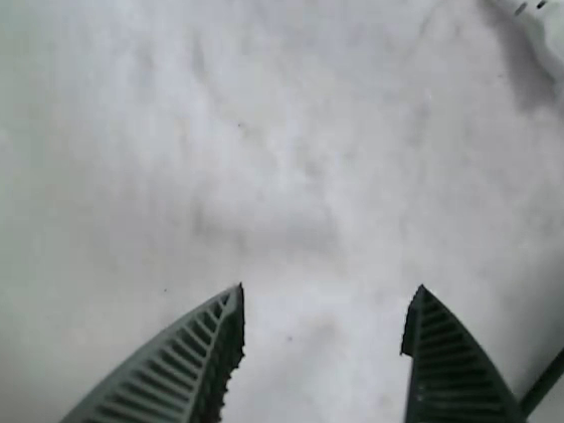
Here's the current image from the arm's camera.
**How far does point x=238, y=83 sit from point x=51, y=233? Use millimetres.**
88mm

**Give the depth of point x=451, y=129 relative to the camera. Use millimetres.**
150mm

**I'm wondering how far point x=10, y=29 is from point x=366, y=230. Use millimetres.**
147mm

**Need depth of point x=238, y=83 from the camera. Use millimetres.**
156mm

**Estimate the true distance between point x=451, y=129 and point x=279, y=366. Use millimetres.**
99mm

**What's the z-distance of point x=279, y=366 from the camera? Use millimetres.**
160mm

